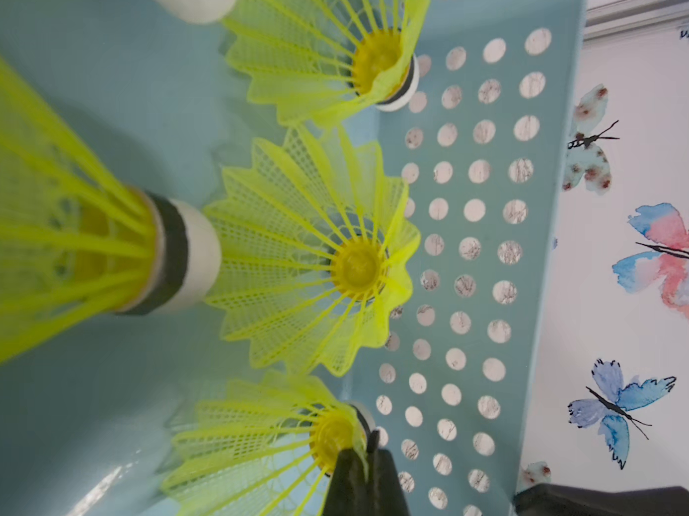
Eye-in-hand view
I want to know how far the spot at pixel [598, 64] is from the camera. It's 19.9 inches away.
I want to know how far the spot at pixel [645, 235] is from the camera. It's 18.0 inches away.
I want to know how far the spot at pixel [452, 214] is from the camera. It's 5.6 inches away.
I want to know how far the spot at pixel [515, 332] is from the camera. It's 5.0 inches away.
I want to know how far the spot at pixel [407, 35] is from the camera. It's 3.9 inches away.
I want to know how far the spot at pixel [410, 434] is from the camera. It's 5.8 inches away.
